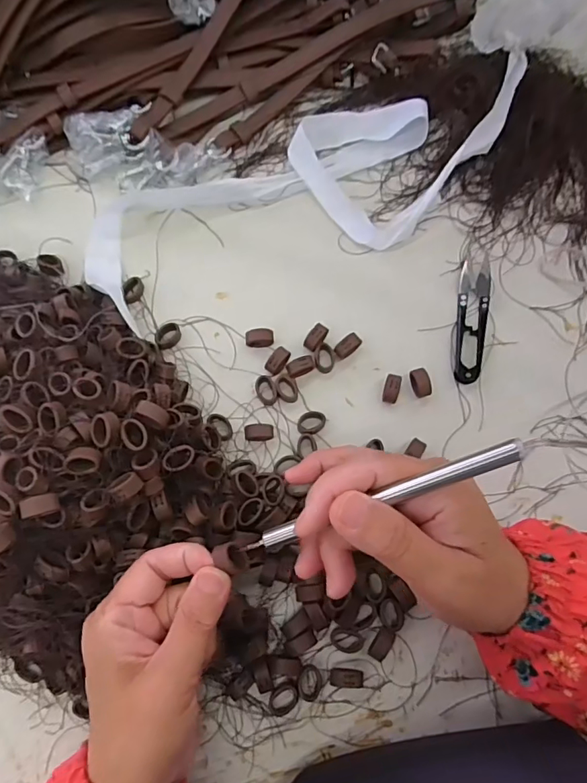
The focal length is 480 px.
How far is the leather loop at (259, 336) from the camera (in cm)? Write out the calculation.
Edge pixels: (244, 338), (274, 338)
Physical size ≈ 2.2 cm
Size in the image = 274 - 244 = 30 px
Depth = focal length * physical size / size in the image = 480 * 2.2 / 30 = 35.2 cm
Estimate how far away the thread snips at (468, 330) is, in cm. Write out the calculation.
Edge pixels: (472, 263), (462, 385)
Physical size ≈ 9.1 cm
Size in the image = sqrt((472 - 462)^2 + (385 - 263)^2) = 122 px
Depth = focal length * physical size / size in the image = 480 * 9.1 / 122 = 35.8 cm
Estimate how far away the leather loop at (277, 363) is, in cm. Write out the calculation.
Edge pixels: (286, 349), (269, 373)
Physical size ≈ 2.2 cm
Size in the image = sqrt((286 - 269)^2 + (373 - 349)^2) = 29 px
Depth = focal length * physical size / size in the image = 480 * 2.2 / 29 = 36.4 cm
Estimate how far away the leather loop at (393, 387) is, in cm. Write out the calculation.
Edge pixels: (394, 374), (388, 404)
Physical size ≈ 2.2 cm
Size in the image = sqrt((394 - 388)^2 + (404 - 374)^2) = 31 px
Depth = focal length * physical size / size in the image = 480 * 2.2 / 31 = 34.1 cm
